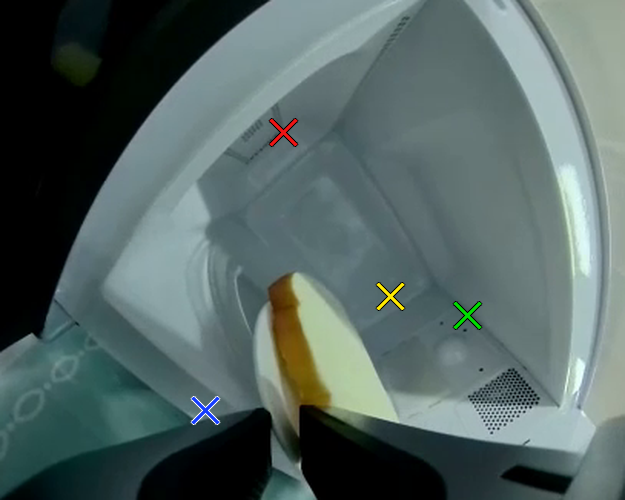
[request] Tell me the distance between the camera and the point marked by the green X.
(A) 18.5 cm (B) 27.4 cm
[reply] (B)
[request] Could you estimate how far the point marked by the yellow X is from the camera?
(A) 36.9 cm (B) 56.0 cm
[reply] (A)
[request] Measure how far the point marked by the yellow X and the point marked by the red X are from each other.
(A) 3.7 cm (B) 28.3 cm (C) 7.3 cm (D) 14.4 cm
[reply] (B)
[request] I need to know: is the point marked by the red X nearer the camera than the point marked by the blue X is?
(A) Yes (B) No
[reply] (B)
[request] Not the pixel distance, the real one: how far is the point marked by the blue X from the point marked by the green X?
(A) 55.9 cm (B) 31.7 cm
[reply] (B)
